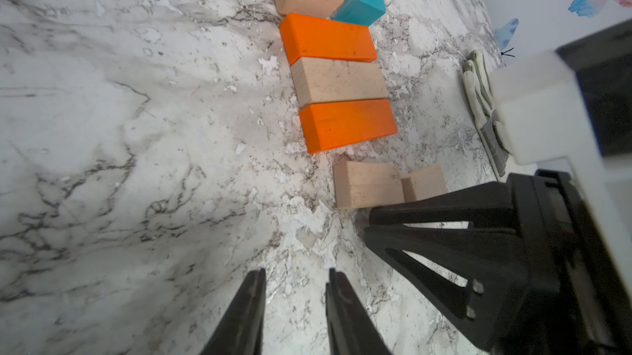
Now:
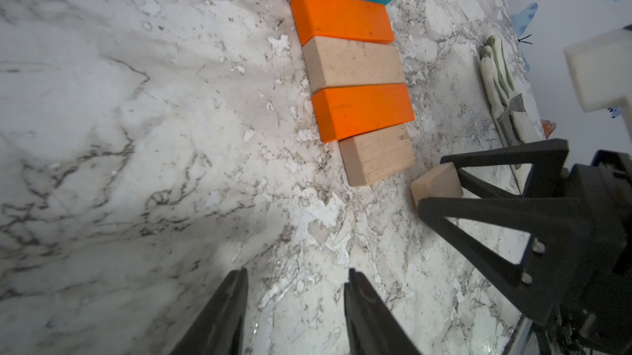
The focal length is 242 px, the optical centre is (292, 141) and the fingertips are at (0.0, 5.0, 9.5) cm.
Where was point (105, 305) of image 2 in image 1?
[108, 304]
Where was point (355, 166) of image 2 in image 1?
[341, 177]
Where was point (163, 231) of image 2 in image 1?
[161, 237]
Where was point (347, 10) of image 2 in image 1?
[332, 32]
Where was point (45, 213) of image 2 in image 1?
[56, 221]
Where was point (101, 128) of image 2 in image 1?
[106, 144]
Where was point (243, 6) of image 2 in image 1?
[235, 31]
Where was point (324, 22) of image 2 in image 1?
[310, 44]
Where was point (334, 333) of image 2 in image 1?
[321, 334]
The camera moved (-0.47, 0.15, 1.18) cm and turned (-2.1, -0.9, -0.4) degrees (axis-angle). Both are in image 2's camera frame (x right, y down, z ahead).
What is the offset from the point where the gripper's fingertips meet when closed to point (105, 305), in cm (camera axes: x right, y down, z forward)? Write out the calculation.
Same point in image 1: (108, 304)
Lens distortion: small
Corrected for the turn = (108, 304) rotated by (2.1, 0.9, 0.4) degrees = (117, 288)
Shift in y = 288 − 305 = -17 px
Pixels from centre = 288 − 141 = 147 px
Depth = (focal length × move down − pixels from centre × move ahead) / shift = (242 × 0.15 − 147 × 1.18) / (-17) = (36.3 − 173.46) / (-17) = -137.16 / (-17) = 8.1 cm
Right of the camera ≈ -6.3 cm
Down from the camera ≈ 5.1 cm
Offset = (right, down, depth) − fingertips = (-6.3, 5.1, 8.1) − (0.0, 5.0, 9.5) = (-6.3, 0.1, -1.4) cm
Would closing now pinch that exact spot? no
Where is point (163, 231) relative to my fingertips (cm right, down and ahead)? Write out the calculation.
Same point in image 1: (161, 237)
Lens distortion: small
Corrected for the turn = (161, 237) rotated by (2.1, 0.9, 0.4) degrees = (167, 225)
Shift in y = 225 − 231 = -6 px, too small to triangulate
Estimated depth ≈ 9.5 cm
Right of the camera ≈ -5.0 cm
Down from the camera ≈ 3.3 cm
Offset = (right, down, depth) − fingertips = (-5.0, 3.3, 9.5) − (0.0, 5.0, 9.5) = (-5.0, -1.7, 0.0) cm
Would closing now pinch that exact spot? no
